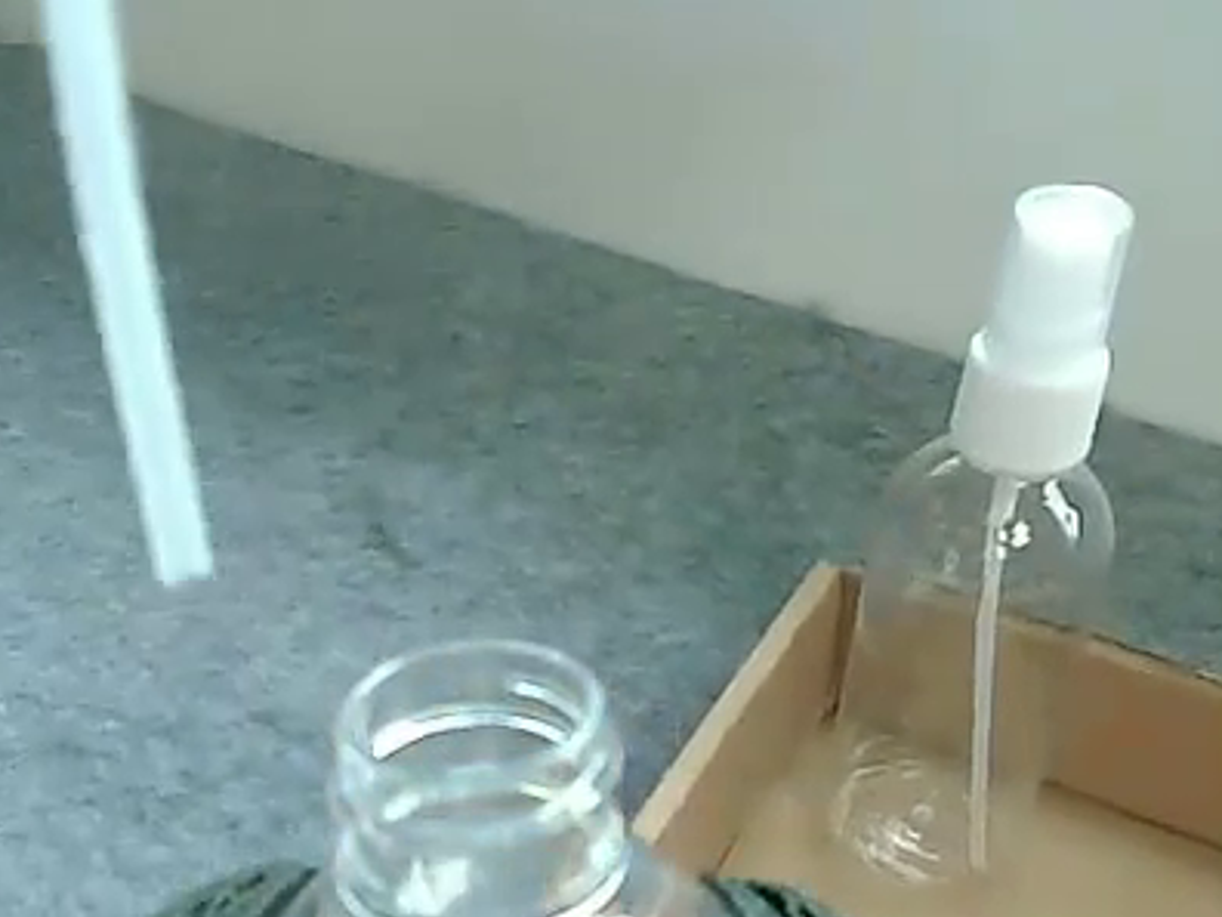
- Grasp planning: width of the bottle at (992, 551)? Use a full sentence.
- The span of the bottle at (992, 551) from edge to edge is 3.9 cm.
